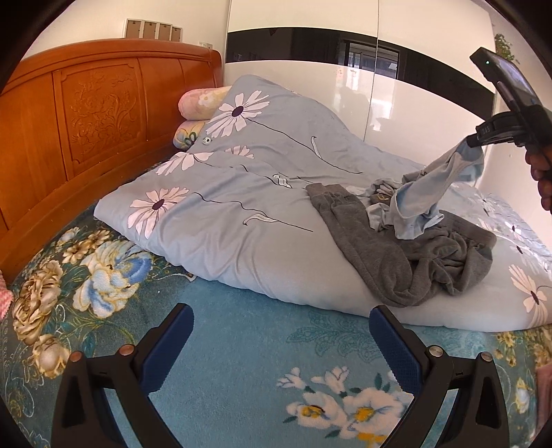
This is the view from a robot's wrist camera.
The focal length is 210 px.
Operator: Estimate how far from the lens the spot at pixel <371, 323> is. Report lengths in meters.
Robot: Roughly 0.104 meters
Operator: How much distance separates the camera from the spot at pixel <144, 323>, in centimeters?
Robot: Roughly 24.9 centimeters
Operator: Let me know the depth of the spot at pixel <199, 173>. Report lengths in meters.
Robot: Roughly 0.487 meters
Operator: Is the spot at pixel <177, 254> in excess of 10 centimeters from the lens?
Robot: Yes
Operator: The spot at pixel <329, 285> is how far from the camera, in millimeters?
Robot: Roughly 282 millimeters
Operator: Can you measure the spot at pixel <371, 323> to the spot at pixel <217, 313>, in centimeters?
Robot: Roughly 23.2 centimeters
